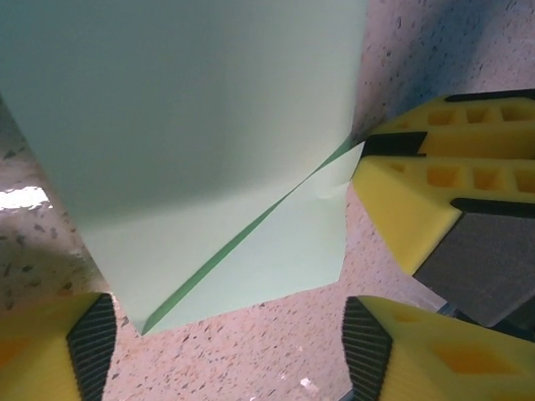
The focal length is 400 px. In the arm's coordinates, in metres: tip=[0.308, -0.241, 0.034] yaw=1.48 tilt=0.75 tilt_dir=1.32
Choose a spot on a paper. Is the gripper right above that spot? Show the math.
Paper: at (184, 107)
Going straight down, the gripper lands at: (168, 256)
Gap right in the picture ≈ 0.008 m
Gap up in the picture ≈ 0.042 m
Picture right, in the arm's axes = (cos(yaw), sin(yaw)) = (cos(1.48), sin(1.48)) = (0.091, 0.996)
Picture up, in the arm's axes = (-sin(yaw), cos(yaw)) = (-0.996, 0.091)
Move = gap right · picture right + gap up · picture up = 0.008 · (0.091, 0.996) + 0.042 · (-0.996, 0.091) = (-0.041, 0.012) m
Goal = tip + move = (0.308, -0.241) + (-0.041, 0.012) = (0.267, -0.229) m
Distance to move = √((-0.041)² + 0.012²) = 0.043 m
Lined up (within 0.02 m)? 0.043 ≥ 0.02, so no
